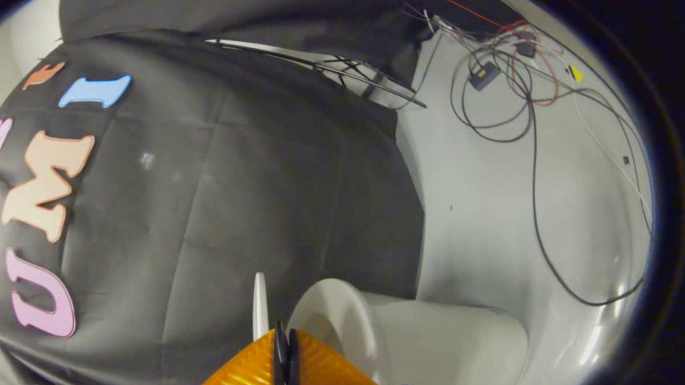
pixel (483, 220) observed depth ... 47.3 centimeters
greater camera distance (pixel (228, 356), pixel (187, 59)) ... Pixel (187, 59)
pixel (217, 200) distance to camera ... 46.1 centimeters
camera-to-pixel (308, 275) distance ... 49.2 centimeters
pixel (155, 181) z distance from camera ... 42.9 centimeters
